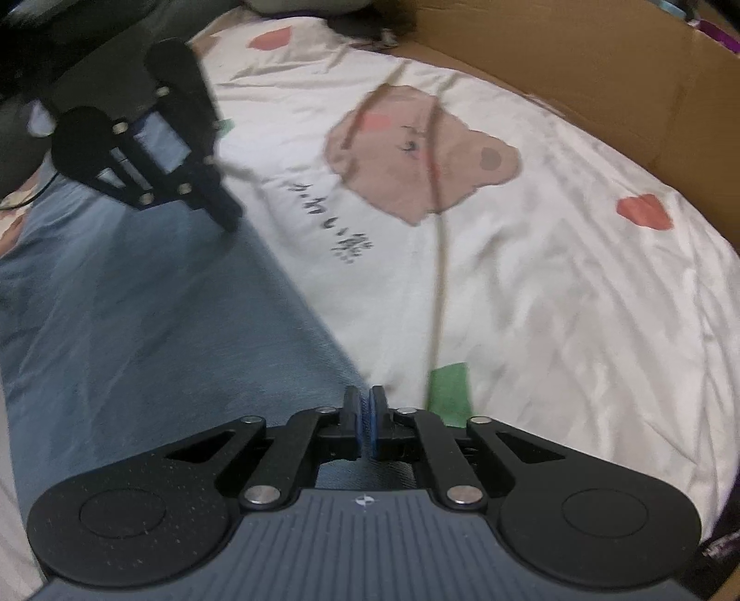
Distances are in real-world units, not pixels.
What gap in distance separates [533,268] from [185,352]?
0.230 m

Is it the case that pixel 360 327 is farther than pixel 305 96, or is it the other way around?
pixel 305 96

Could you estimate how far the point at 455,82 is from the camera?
35.9cm

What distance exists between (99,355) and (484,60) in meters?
0.663

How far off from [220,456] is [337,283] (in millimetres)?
157

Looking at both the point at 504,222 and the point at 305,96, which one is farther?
the point at 305,96

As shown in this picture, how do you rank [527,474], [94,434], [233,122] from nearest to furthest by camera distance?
[527,474], [94,434], [233,122]

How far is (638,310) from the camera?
194mm

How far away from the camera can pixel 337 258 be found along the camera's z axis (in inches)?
8.85

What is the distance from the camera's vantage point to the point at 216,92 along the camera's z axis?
15.44 inches

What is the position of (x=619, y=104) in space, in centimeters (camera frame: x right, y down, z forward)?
(30.9, -26.3, 28.5)

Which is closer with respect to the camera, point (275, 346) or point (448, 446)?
point (448, 446)

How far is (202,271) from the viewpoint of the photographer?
217 mm

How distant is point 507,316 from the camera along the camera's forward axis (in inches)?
7.86

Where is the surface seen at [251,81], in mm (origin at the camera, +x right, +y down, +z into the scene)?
(-170, -335, 390)

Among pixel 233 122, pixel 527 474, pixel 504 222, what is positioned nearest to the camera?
pixel 527 474

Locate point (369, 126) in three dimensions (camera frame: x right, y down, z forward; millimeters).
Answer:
(-1, -186, 305)

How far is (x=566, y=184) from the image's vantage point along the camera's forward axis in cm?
26.2

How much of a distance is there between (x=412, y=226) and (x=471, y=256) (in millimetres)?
46

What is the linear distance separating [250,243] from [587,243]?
25.2cm

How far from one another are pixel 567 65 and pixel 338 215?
405 mm

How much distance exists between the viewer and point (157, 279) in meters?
0.214

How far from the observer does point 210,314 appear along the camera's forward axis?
199 millimetres
